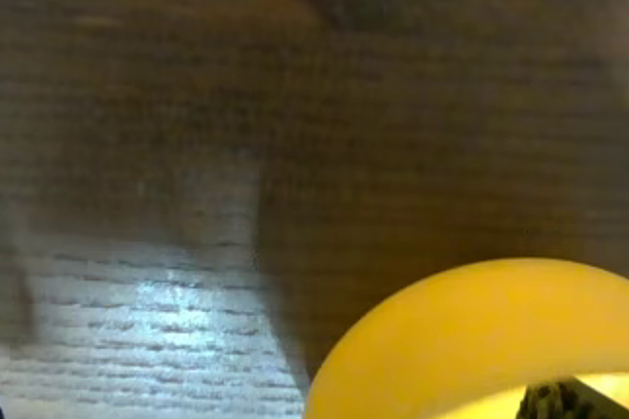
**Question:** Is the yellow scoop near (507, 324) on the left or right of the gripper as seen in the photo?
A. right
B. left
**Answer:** A

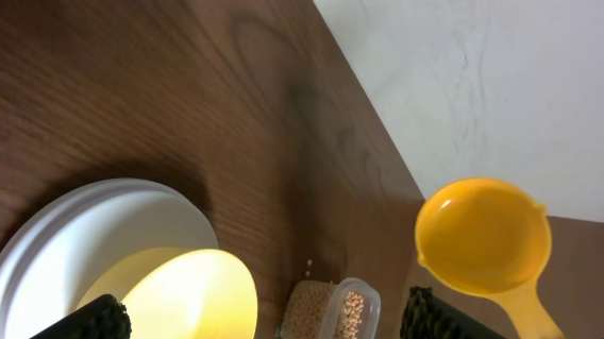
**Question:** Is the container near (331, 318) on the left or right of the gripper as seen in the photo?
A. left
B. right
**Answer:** B

